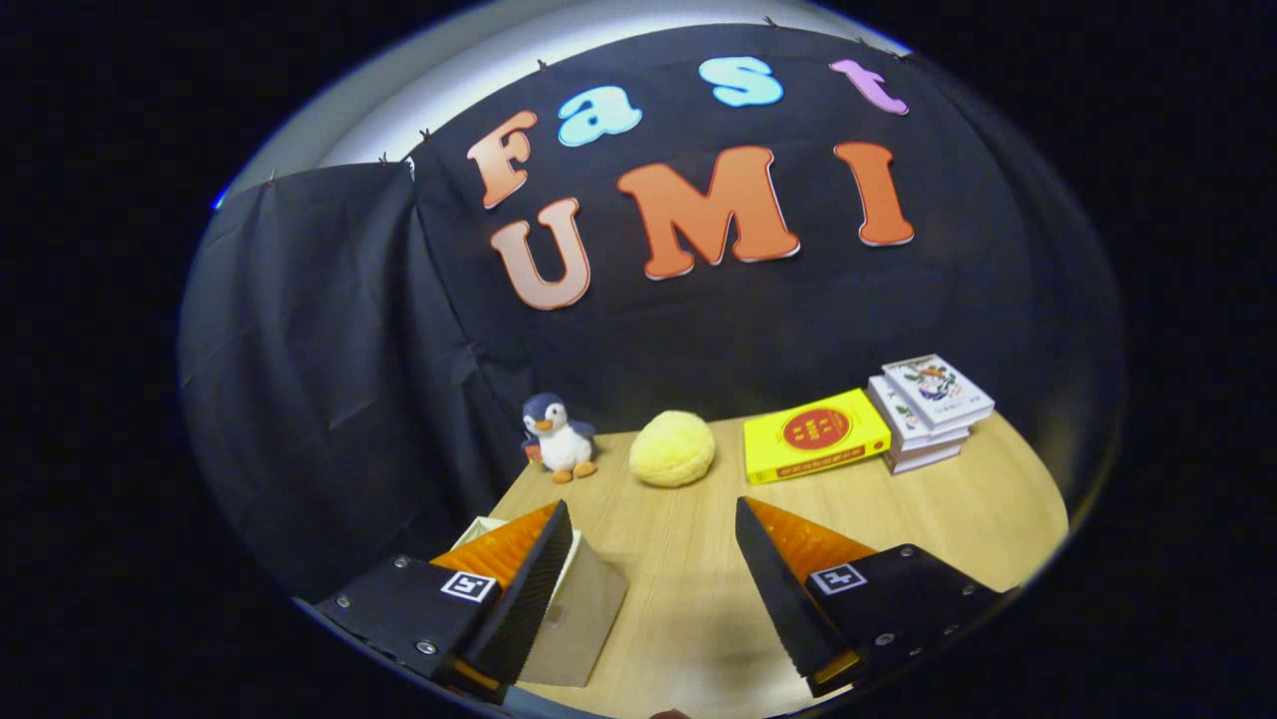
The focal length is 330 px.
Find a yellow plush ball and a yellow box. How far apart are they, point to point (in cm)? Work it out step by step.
Yellow plush ball: pixel (671, 450), depth ≈ 55.6 cm
Yellow box: pixel (826, 432), depth ≈ 51.9 cm
Difference in the image plane ≈ 28.1 cm
Depth difference = 55.6 − 51.9 = 3.7 cm
Straight-line distance = √(difference in the image plane² + depth difference²) = √(28.1² + 3.7²) = 28.3 cm
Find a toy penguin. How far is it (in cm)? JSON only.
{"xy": [561, 437], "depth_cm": 68.2}
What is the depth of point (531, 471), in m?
0.761
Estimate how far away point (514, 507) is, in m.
0.630
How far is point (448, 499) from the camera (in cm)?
89.6
